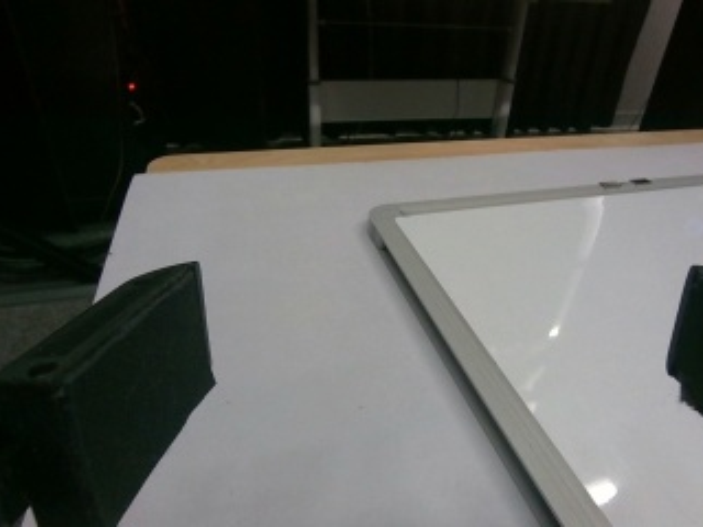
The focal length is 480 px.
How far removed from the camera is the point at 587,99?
2.080 metres

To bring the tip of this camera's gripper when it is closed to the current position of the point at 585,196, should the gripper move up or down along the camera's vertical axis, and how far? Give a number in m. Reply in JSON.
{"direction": "up", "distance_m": 0.062}

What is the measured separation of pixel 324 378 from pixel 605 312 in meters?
0.157

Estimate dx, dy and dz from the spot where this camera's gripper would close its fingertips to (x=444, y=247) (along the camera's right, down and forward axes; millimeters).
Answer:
(41, -18, 195)

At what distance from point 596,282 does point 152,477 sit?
25.0cm

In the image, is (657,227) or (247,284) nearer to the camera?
(247,284)

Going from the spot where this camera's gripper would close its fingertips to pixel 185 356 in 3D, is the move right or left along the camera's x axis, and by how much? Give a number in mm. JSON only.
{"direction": "left", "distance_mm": 47}

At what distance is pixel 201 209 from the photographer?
366 mm

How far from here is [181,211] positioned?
1.191ft

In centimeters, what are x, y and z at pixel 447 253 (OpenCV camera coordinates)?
(6.1, -0.6, 30.0)

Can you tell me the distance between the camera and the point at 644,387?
208mm

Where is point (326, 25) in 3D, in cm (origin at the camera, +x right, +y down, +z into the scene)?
(-8.5, -82.7, 166.3)

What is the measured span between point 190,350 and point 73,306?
1.461m

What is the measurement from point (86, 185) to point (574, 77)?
192.9 cm

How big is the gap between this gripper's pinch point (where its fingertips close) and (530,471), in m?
0.101

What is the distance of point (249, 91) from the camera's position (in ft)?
6.052

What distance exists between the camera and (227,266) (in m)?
0.302

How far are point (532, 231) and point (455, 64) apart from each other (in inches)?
66.49

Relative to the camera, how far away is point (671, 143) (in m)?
0.566

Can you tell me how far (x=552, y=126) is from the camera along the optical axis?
212.4cm

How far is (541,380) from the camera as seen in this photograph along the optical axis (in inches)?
8.36

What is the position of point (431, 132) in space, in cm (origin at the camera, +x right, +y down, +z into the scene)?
(33.5, -54.3, 195.8)

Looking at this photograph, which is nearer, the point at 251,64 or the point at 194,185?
the point at 194,185

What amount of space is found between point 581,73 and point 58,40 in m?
1.911

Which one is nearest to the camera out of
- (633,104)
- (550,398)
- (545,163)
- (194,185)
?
(550,398)

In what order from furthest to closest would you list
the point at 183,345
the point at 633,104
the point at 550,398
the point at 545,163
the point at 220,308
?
the point at 633,104
the point at 545,163
the point at 220,308
the point at 550,398
the point at 183,345
